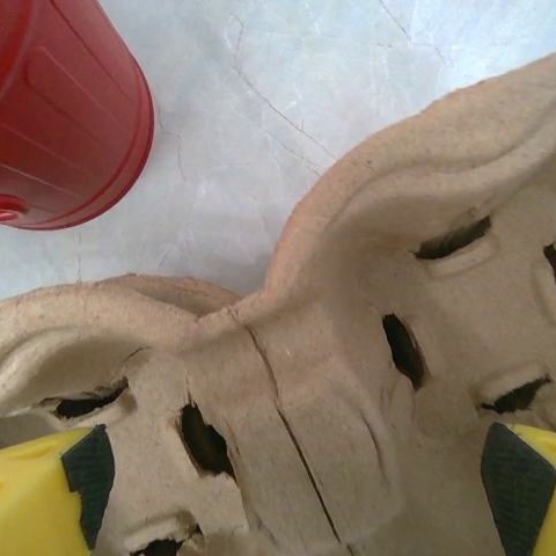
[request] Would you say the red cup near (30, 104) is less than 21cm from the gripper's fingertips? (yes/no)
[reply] Yes
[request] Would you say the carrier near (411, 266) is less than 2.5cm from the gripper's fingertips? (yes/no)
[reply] No
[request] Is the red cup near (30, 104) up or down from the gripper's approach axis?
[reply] Up
